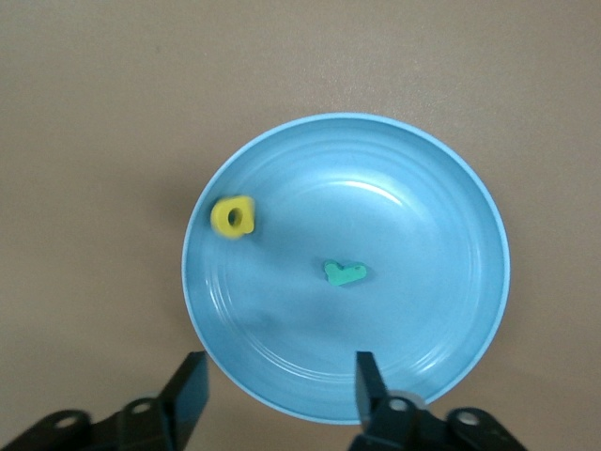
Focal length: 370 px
[INFO] distant one of point 573,130, point 565,414: Point 565,414
[INFO] point 277,230 to point 415,422 straight line: 15.2 centimeters
[INFO] depth of point 277,230: 23.8 centimeters
[INFO] point 415,422 z distance from camera: 10.5 centimeters
